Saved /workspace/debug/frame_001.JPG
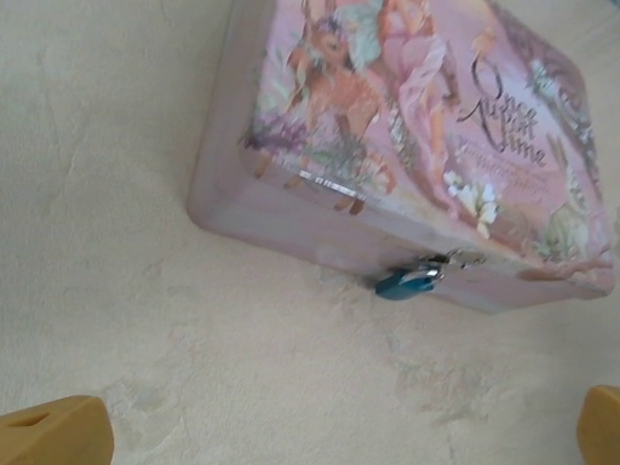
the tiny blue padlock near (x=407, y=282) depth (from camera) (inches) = 10.0
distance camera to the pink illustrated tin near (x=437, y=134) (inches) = 9.1
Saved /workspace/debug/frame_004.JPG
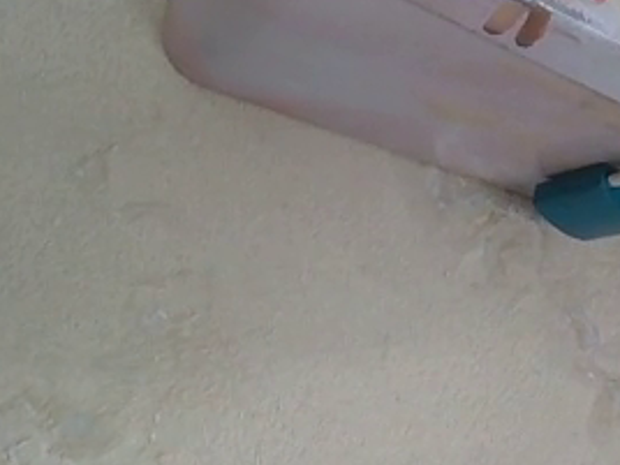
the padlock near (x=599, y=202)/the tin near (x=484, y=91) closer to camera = tin
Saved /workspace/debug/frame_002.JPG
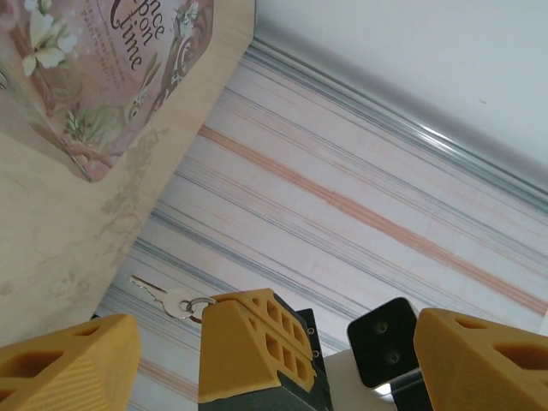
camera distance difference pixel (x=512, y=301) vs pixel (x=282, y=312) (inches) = 24.7
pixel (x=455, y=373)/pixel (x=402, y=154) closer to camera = pixel (x=455, y=373)
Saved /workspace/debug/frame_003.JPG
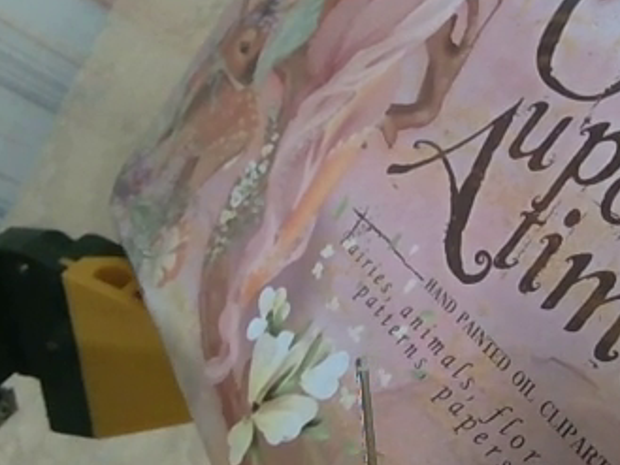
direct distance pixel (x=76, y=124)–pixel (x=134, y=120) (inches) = 4.4
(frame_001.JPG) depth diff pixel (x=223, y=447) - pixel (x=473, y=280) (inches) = -1.9
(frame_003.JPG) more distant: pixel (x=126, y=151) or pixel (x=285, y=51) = pixel (x=126, y=151)
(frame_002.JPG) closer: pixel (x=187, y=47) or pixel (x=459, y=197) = pixel (x=187, y=47)
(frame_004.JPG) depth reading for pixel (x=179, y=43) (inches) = 8.4
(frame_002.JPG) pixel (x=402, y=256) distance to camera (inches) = 31.1
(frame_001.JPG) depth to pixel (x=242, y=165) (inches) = 7.1
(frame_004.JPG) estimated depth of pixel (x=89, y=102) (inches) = 8.3
